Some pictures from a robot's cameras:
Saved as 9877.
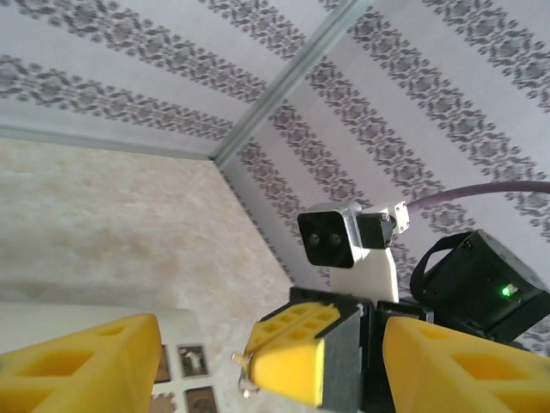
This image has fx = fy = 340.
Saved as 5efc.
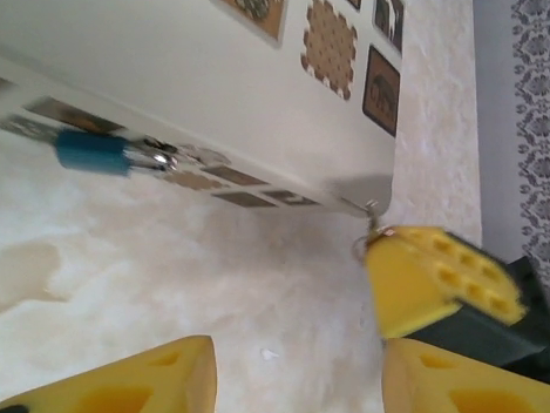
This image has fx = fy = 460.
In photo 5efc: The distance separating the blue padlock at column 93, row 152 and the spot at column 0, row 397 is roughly 4.0 inches.
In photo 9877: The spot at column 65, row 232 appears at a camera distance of 18.3 inches.
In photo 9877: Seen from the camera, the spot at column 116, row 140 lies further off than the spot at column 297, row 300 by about 17.4 inches.
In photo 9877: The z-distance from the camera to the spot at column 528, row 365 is 2.6 inches.
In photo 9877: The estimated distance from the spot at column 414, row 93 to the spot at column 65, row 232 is 26.7 inches.
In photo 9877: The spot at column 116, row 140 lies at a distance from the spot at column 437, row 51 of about 26.3 inches.
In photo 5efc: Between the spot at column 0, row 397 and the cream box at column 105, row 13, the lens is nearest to the cream box at column 105, row 13.
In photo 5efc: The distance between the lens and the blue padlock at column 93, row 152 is 7.1 inches.
